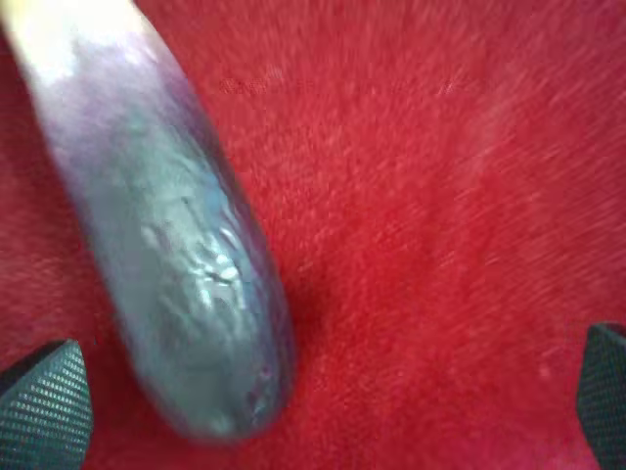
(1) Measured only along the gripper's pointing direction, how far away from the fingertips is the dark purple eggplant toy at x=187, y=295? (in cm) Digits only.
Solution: 2.1
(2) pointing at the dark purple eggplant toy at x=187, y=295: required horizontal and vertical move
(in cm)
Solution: left: 3.3 and up: 0.7
